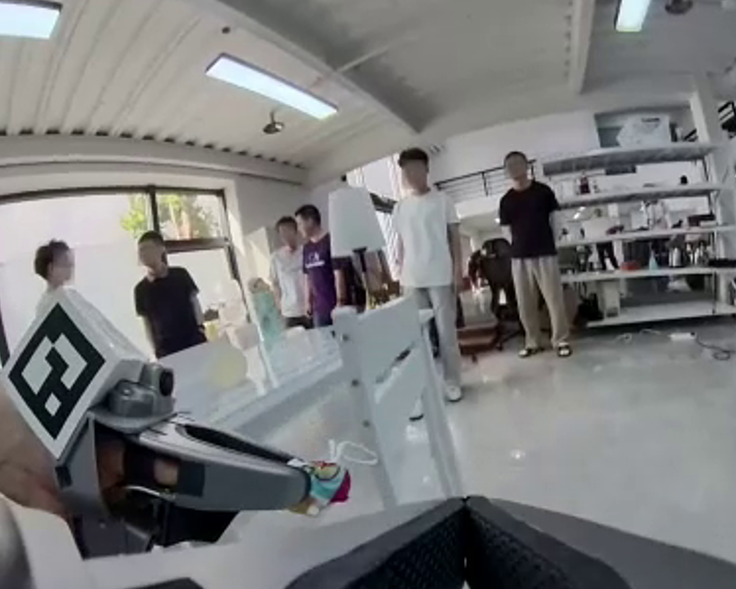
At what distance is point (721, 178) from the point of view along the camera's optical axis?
5.604ft

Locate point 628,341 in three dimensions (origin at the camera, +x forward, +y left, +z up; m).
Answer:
(2.013, -2.352, -0.346)

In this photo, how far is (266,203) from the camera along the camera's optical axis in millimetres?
4309

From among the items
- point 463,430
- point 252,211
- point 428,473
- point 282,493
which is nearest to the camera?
point 282,493

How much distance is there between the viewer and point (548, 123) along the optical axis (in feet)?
22.202

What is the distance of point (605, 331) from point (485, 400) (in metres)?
1.884

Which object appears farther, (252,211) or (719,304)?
(252,211)

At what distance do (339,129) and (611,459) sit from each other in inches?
169.35

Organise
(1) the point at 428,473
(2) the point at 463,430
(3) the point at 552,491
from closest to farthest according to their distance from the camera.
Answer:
(3) the point at 552,491, (1) the point at 428,473, (2) the point at 463,430

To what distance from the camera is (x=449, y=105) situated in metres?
3.348

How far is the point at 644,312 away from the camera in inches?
87.24

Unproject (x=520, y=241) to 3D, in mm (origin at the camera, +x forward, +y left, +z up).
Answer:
(2321, -1254, 497)

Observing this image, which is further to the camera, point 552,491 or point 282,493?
point 552,491

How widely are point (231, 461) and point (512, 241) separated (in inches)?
105.73

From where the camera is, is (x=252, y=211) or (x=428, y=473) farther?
(x=252, y=211)

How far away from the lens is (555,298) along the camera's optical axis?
87.24 inches

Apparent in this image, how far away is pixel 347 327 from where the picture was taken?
1.310 ft

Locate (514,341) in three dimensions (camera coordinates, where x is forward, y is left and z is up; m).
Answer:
(2.942, -1.578, -0.486)

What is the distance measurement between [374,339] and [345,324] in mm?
82

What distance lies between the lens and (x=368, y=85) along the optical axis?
9.035 feet

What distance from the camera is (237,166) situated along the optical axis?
3.826 m

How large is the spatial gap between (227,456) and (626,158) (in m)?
3.684

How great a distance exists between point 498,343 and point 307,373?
2.949 m
